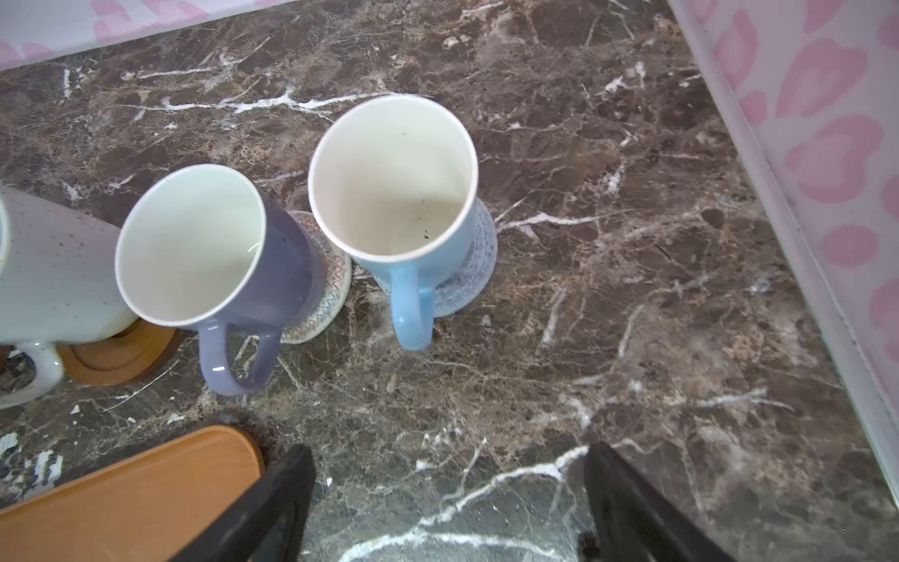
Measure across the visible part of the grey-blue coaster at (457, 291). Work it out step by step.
True span ~ 8.1 cm
Opposite edges: (448, 314), (491, 218)
Span in pixels = sqrt((491 - 448)**2 + (314 - 218)**2) = 105 px
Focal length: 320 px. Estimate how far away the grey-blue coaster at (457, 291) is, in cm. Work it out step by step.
Distance = focal length * true span / span in pixels = 320 * 8.1 / 105 = 24.7 cm
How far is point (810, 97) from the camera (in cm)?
26.7
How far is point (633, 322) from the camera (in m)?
0.232
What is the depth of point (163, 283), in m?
0.187
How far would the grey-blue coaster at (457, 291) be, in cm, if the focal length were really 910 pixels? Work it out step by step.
Distance = focal length * true span / span in pixels = 910 * 8.1 / 105 = 70.2 cm
